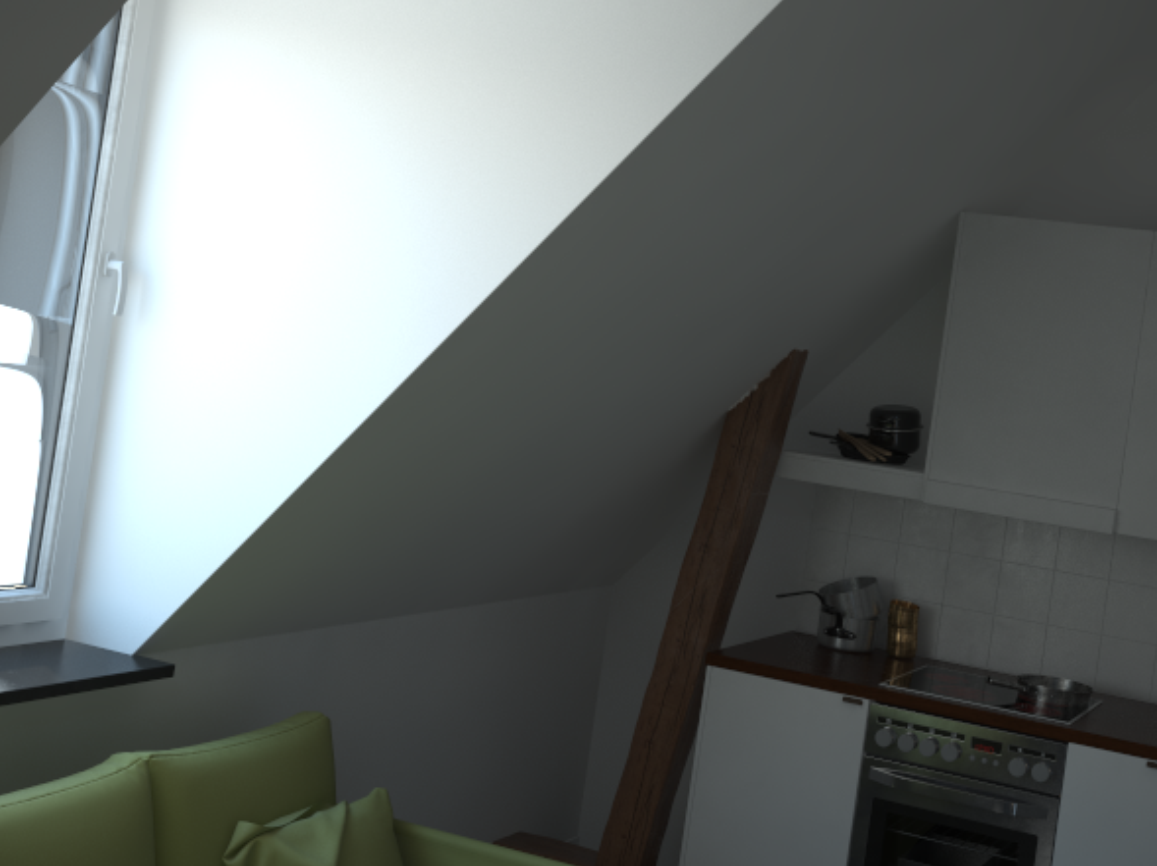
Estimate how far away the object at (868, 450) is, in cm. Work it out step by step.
Edge pixels: (829, 442), (916, 444)
Real span ≈ 28.4 cm
Span in pixels = sqrt((916 - 829)^2 + (444 - 442)^2) = 87 px
Focal length ≈ 1740 px
Distance = focal length * real span / span in pixels = 1740 * 28.4 / 87 = 568.0 cm
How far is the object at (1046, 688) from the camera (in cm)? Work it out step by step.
Edge pixels: (988, 684), (1089, 686)
Real span ≈ 30.8 cm
Span in pixels = sqrt((1089 - 988)^2 + (686 - 684)^2) = 101 px
Distance = focal length * real span / span in pixels = 1740 * 30.8 / 101 = 530.6 cm
